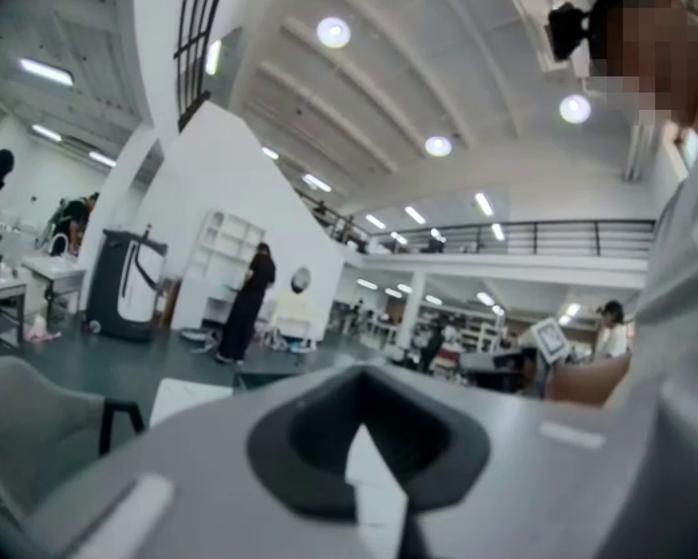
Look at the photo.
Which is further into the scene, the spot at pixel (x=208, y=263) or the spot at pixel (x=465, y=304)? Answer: spot at pixel (x=465, y=304)
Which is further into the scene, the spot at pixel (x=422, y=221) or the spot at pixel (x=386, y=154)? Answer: spot at pixel (x=422, y=221)
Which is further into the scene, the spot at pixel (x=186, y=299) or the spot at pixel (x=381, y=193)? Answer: spot at pixel (x=381, y=193)
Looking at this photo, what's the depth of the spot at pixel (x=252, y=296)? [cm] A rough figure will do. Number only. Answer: 220
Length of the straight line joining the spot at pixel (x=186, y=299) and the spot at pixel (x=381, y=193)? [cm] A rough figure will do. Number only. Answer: 678
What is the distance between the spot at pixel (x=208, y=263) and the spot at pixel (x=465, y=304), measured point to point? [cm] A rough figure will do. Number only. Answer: 835
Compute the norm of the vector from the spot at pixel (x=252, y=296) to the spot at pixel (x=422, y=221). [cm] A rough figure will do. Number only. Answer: 796
